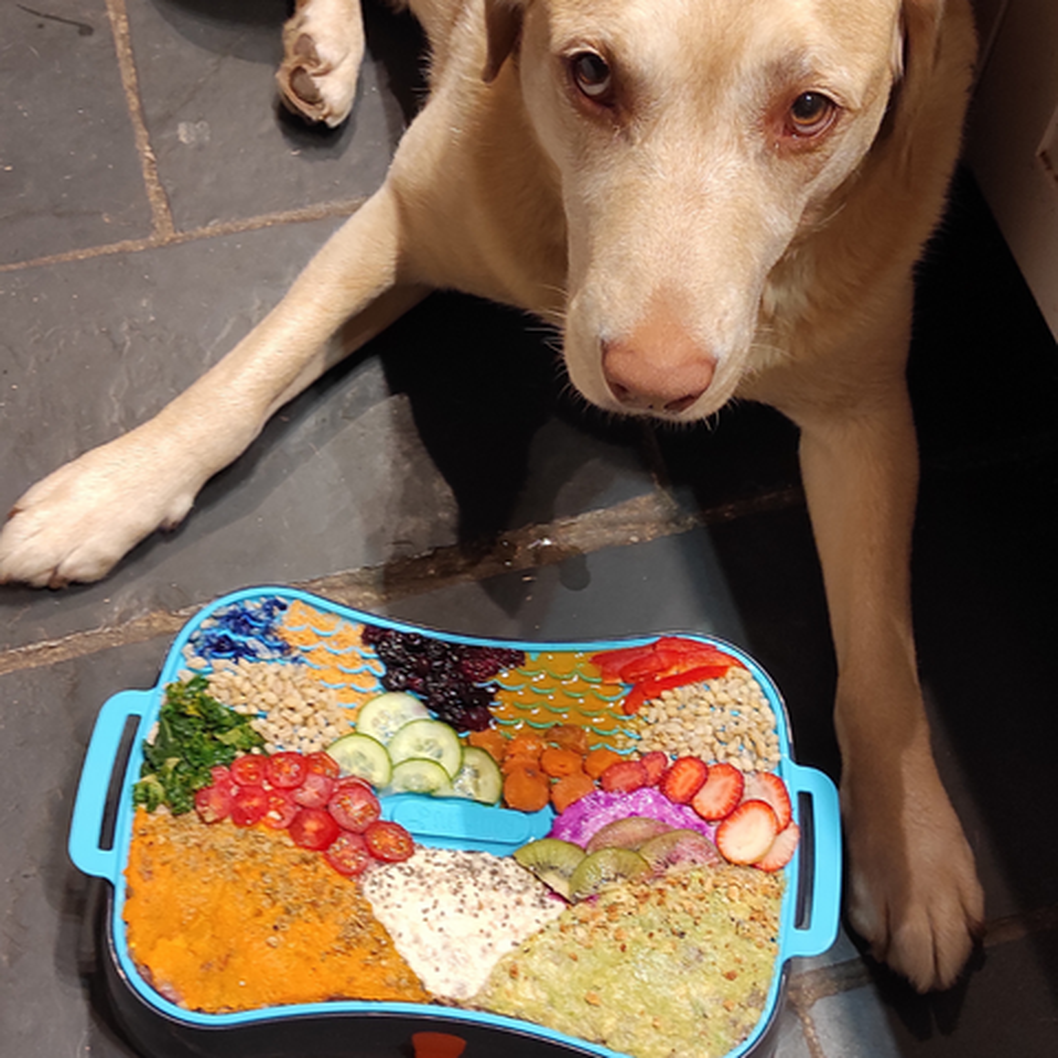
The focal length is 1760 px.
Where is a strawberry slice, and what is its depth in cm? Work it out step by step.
Pixel: (748, 832)
Edge pixels: (728, 860), (768, 805)
Size in the image = √((768 − 728)² + (860 − 805)²) = 68 px
True size ≈ 3.5 cm
Distance = focal length × true size ÷ size in the image = 1760 × 3.5 ÷ 68 = 90.6 cm
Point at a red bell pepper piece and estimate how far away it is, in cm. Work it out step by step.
Pixel: (671, 684)
Edge pixels: (622, 704), (732, 662)
Size in the image = √((732 − 622)² + (704 − 662)²) = 118 px
True size ≈ 6.5 cm
Distance = focal length × true size ÷ size in the image = 1760 × 6.5 ÷ 118 = 96.9 cm
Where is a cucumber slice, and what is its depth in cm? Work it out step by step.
Pixel: (428, 743)
Edge pixels: (391, 739), (461, 752)
Size in the image = √((461 − 391)² + (752 − 739)²) = 71 px
True size ≈ 3.9 cm
Distance = focal length × true size ÷ size in the image = 1760 × 3.9 ÷ 71 = 96.7 cm
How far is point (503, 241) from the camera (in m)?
0.973
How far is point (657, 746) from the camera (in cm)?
96.0
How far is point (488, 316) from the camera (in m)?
1.150
